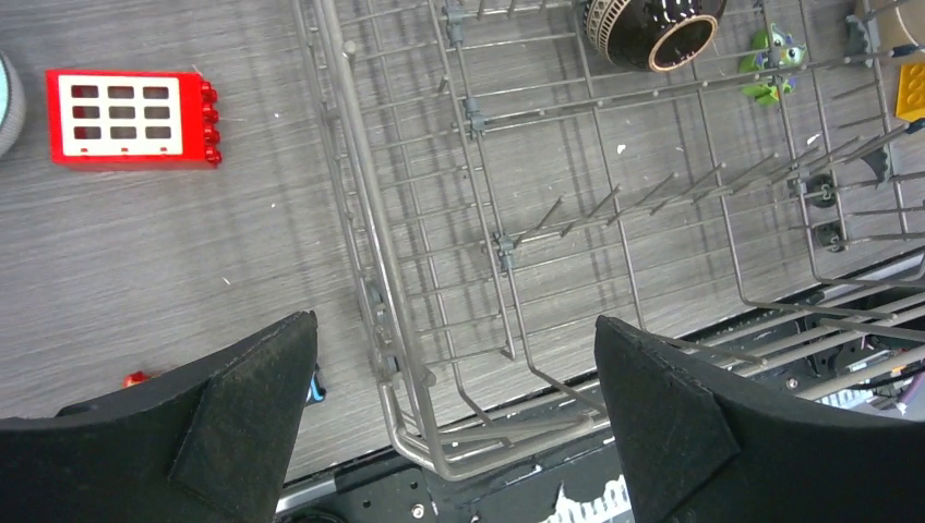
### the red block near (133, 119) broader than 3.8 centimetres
Yes.

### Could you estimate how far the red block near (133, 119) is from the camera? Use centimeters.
32.5 centimetres.

